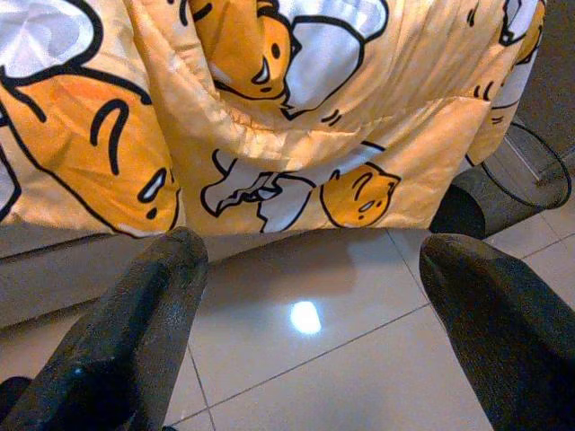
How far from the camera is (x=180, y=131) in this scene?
32.2 centimetres

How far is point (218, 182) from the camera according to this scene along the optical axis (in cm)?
42.8

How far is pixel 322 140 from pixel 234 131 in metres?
0.117

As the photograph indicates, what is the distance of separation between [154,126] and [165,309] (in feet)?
0.728

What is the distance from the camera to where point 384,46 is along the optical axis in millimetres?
366

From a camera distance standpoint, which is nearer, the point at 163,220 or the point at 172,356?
the point at 172,356

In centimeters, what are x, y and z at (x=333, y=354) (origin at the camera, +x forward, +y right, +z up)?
(72.3, 9.2, -28.1)

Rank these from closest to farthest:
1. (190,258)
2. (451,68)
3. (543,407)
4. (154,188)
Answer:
1. (543,407)
2. (190,258)
3. (154,188)
4. (451,68)

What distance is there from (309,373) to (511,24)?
2.090ft

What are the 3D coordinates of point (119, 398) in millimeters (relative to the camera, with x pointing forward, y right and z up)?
(59, -27, -30)

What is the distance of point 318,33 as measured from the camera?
1.088 feet

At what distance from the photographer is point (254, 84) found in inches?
13.05

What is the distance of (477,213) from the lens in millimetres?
892

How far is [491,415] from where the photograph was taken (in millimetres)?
76

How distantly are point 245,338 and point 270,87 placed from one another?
514 millimetres

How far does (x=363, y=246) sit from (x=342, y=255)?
2.24 inches

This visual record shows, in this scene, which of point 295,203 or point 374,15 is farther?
point 295,203

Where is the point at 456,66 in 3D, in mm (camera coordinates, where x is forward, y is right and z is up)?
(460, 215, 184)

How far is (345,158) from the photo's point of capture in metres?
0.501

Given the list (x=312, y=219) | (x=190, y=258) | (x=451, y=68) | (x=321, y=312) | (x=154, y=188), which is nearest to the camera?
(x=190, y=258)

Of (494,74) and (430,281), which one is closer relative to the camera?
(430,281)

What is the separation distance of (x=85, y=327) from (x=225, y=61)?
0.291m

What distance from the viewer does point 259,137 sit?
379mm
